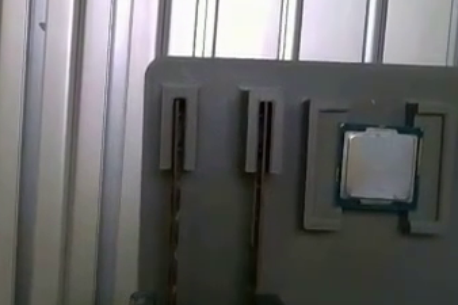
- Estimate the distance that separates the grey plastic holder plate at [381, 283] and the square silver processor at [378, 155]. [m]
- Approximately 0.062 meters.
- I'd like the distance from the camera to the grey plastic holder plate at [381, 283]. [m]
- The grey plastic holder plate at [381, 283] sits about 0.246 meters away.
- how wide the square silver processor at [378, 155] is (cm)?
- 3.2 centimeters wide.
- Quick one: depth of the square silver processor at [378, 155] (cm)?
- I'd say 23.1 centimeters.
